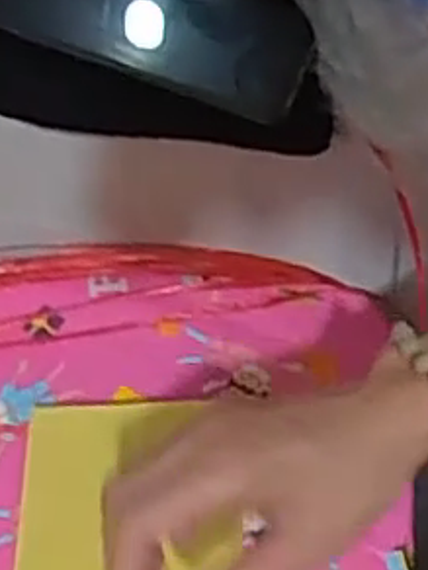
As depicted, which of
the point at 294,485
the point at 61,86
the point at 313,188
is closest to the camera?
the point at 294,485

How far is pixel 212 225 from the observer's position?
68.7cm

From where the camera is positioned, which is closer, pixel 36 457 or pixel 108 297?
pixel 36 457

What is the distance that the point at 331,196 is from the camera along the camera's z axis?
2.220 ft

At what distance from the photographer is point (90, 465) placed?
602mm

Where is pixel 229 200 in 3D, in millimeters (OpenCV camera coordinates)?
(10, -52, 674)

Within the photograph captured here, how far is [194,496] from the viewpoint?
1.380ft

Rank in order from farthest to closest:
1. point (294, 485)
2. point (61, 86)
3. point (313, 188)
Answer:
1. point (313, 188)
2. point (61, 86)
3. point (294, 485)

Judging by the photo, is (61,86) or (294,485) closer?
(294,485)

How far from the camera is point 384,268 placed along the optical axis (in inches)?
27.95

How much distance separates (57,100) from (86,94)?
0.016m

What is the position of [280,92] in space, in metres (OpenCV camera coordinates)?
(0.038, -0.110, 0.627)

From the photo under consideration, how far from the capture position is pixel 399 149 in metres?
0.571

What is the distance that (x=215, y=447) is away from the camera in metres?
0.426

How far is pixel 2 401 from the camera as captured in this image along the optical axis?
0.648m

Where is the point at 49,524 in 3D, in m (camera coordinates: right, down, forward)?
(-0.086, 0.126, 0.585)

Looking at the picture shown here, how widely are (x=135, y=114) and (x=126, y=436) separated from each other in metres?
0.178

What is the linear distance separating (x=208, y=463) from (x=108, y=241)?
0.297 m

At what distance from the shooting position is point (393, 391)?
442 millimetres

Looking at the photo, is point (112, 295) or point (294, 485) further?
point (112, 295)

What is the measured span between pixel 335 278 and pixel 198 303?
3.88 inches

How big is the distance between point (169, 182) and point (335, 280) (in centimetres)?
13.3

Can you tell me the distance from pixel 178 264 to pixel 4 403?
135 millimetres
